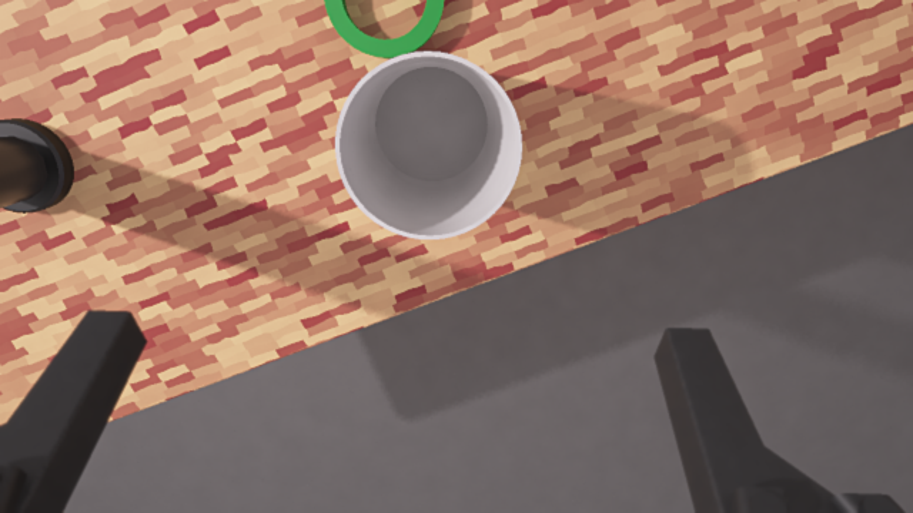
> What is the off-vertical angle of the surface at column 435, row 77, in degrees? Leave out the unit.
90
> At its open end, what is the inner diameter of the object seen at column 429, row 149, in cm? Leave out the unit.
11.7
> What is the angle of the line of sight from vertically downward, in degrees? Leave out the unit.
17
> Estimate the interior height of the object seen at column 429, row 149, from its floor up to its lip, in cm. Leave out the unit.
19.7
